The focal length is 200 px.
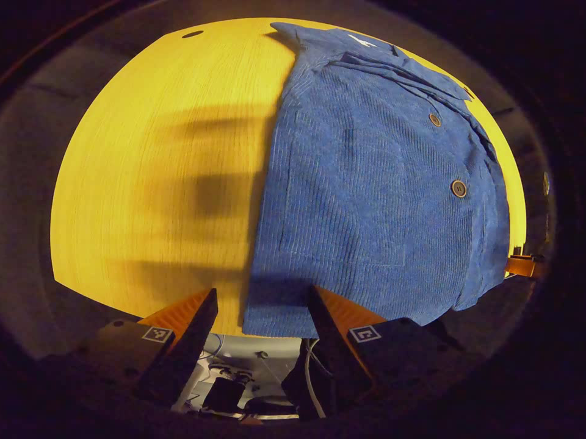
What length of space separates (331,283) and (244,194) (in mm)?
106

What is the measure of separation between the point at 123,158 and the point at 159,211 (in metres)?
0.091

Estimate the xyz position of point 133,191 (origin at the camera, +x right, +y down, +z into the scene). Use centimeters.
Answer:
(-15.0, -3.3, 13.9)

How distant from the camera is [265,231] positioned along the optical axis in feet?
0.473

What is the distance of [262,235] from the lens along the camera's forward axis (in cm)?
14.4

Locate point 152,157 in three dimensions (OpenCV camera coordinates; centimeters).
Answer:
(-13.1, -7.1, 14.2)

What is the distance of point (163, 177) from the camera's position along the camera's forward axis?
143 millimetres

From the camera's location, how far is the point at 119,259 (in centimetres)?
13.3

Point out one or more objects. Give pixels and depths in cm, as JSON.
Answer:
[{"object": "wooden tabletop", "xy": [157, 183], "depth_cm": 14.2}, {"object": "blue corduroy garment", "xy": [371, 201], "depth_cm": 15.7}]

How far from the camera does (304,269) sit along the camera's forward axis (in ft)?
0.473

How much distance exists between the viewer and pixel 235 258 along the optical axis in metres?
0.146

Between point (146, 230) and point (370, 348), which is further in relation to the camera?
point (146, 230)

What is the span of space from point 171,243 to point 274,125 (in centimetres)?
14.6

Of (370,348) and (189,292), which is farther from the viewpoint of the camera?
(189,292)

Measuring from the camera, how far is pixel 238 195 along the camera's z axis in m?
0.148

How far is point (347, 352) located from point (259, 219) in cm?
11.6

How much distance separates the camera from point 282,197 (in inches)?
5.77
